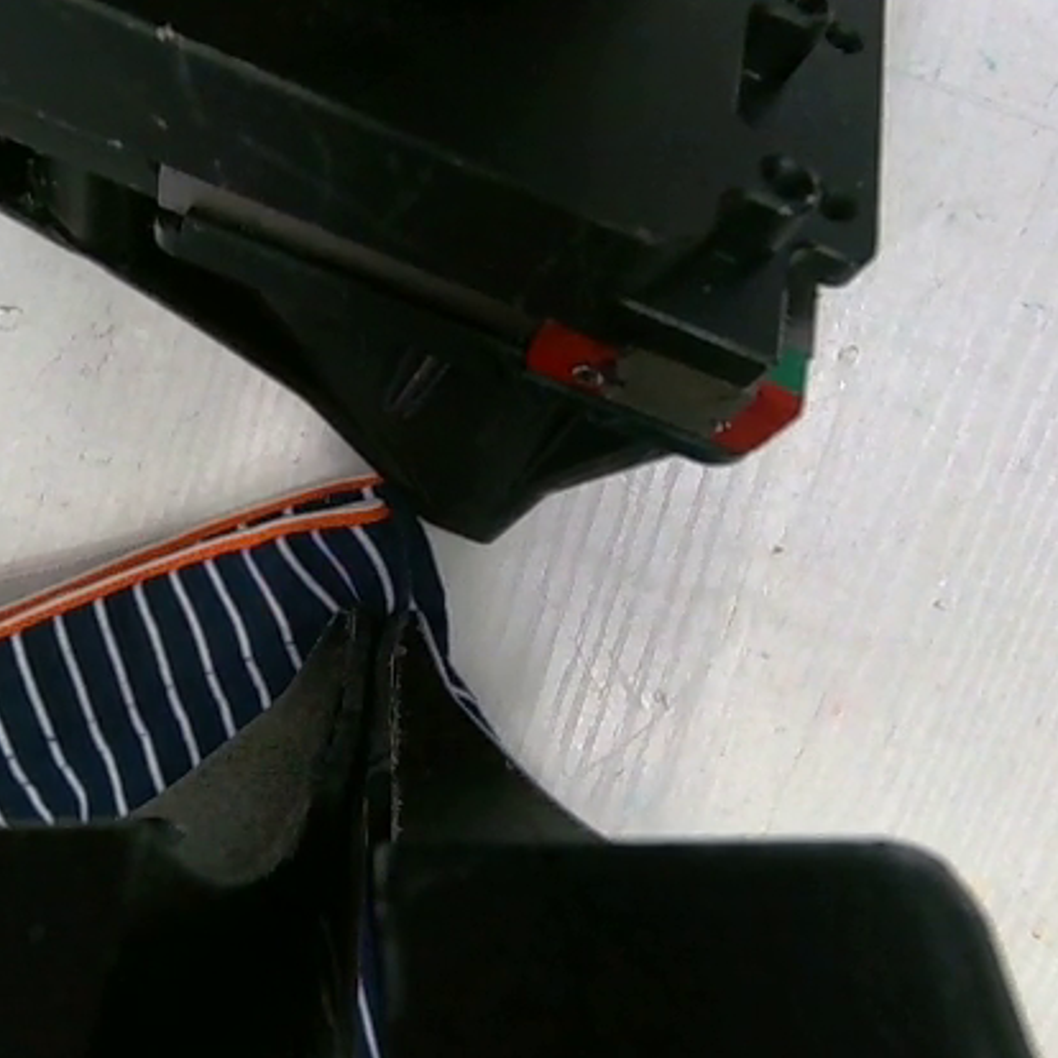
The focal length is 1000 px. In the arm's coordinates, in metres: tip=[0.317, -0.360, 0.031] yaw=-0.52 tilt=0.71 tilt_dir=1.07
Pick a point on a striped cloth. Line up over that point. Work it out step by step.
Striped cloth: pixel (57, 709)
Going straight down, the gripper lands at: (392, 592)
Error right in the picture ≈ -0.052 m
Error up in the picture ≈ -0.016 m
Picture right, in the arm's axes = (cos(yaw), sin(yaw)) = (cos(-0.52), sin(-0.52)) = (0.868, -0.497)
Picture up, in the arm's axes = (-sin(yaw), cos(yaw)) = (0.497, 0.868)
Move = error right × picture right + error up × picture up = -0.052 × (0.868, -0.497) + (-0.016) × (0.497, 0.868) = (-0.053, 0.012) m
New position = tip + move = (0.317, -0.360) + (-0.053, 0.012) = (0.264, -0.348) m
Distance to move = √((-0.053)² + 0.012²) = 0.054 m
Lined up before moving (within 0.02 m)? 0.054 ≥ 0.02, so no
